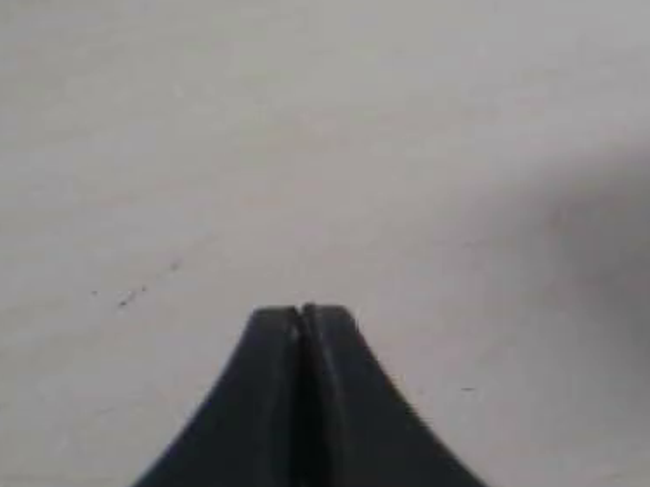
Q1. Where in the image can you see the pale wood-grain table?
A1. (175, 163)

Q2. How far back from the lens is pixel (465, 274) in millimetres?
A2. 356 mm

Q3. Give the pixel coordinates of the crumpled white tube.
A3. not in frame

